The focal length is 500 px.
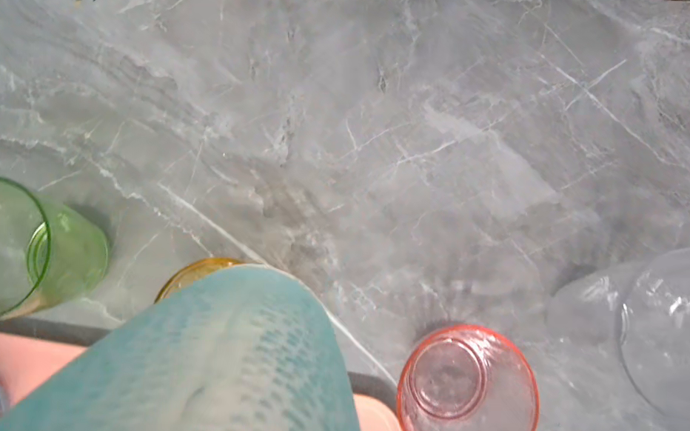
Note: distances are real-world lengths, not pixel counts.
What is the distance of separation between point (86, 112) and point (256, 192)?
0.156m

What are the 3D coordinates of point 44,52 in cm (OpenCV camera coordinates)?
(-24.9, -12.7, 43.2)

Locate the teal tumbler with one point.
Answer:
(163, 422)

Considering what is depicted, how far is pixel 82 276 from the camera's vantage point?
36.4 cm

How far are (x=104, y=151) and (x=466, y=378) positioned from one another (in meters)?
0.335

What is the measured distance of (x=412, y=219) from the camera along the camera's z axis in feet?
1.295

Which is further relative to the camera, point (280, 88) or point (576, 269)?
point (280, 88)

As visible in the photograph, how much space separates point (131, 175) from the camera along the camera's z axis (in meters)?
0.413

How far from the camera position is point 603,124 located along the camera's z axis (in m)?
0.397

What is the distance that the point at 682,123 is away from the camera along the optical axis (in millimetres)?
393

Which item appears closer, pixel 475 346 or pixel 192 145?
pixel 475 346

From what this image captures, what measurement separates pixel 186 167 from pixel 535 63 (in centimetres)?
29.4

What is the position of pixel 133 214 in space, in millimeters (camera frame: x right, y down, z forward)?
(-167, 0, 408)

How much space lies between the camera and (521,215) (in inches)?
15.36

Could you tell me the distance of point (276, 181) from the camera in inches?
15.95

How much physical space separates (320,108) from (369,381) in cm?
20.7

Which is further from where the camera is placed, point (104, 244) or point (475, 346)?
point (104, 244)

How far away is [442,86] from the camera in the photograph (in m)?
0.409
